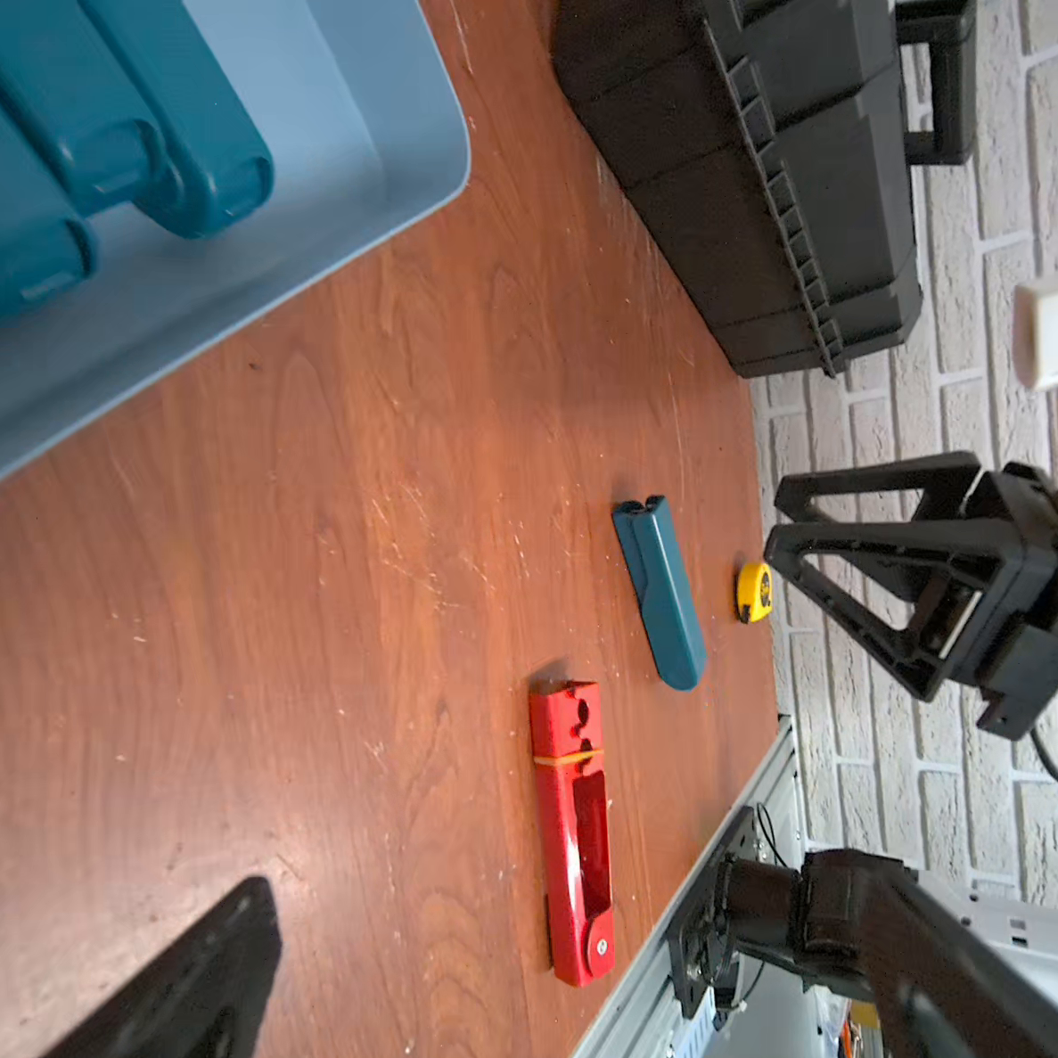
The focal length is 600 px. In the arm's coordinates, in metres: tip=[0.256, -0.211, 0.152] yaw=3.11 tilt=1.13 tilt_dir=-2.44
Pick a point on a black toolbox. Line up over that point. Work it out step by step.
Black toolbox: pixel (735, 102)
Spot straight below the gripper: (155, 790)
Error right in the picture ~ 0.224 m
Error up in the picture ~ 0.345 m
Picture right, in the arm's axes = (cos(yaw), sin(yaw)) = (cos(3.11), sin(3.11)) = (-1.000, 0.032)
Picture up, in the arm's axes = (-sin(yaw), cos(yaw)) = (-0.032, -1.000)
Move = error right * picture right + error up * picture up = 0.224 * (-1.000, 0.032) + 0.345 * (-0.032, -1.000) = (-0.235, -0.338) m
Goal = tip + move = (0.256, -0.211) + (-0.235, -0.338) = (0.021, -0.549) m
Length of the move = sqrt((-0.235)**2 + (-0.338)**2) = 0.412 m
Lined up already (within 0.02 m)? 0.412 >= 0.02, so no
